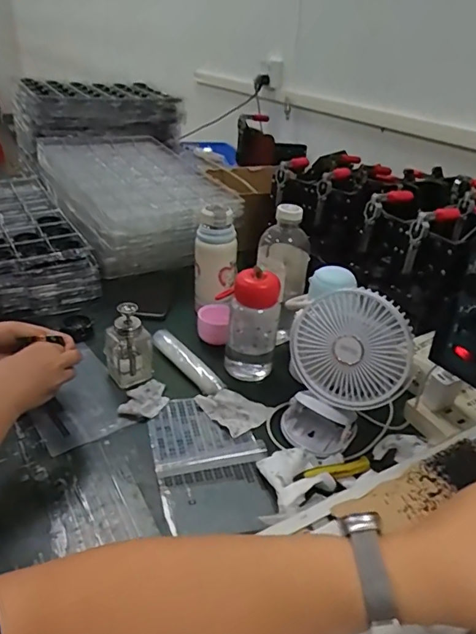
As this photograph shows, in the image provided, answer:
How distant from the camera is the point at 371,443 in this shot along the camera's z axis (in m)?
0.650

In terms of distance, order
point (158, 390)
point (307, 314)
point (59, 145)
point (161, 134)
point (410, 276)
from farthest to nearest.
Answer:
point (161, 134)
point (59, 145)
point (410, 276)
point (158, 390)
point (307, 314)

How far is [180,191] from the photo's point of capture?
41.92 inches

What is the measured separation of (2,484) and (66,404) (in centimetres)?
16.2

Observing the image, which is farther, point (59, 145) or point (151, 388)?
point (59, 145)

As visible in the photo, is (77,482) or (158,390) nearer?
(77,482)

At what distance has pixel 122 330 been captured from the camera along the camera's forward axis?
693mm

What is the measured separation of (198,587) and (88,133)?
1483mm

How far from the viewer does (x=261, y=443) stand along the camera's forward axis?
60.9 cm

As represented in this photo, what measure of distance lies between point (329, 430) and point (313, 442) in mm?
30

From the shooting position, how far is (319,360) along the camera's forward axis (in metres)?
0.646

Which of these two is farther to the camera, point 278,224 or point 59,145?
point 59,145

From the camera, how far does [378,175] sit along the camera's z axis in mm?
1092

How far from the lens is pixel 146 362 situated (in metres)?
0.730

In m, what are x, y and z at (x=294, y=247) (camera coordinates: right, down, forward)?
(0.091, -0.113, 0.779)

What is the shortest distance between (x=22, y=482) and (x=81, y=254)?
18.03 inches

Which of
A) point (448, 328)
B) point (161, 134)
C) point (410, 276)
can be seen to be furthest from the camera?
point (161, 134)

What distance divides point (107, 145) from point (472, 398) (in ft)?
3.611

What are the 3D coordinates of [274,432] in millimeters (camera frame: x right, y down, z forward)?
(50, 159, 661)

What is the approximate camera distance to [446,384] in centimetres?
66.0

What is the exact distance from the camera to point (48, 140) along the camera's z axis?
4.519 feet

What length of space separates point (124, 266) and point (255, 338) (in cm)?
40.8

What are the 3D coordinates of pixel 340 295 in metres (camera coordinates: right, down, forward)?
(0.128, -0.027, 0.602)
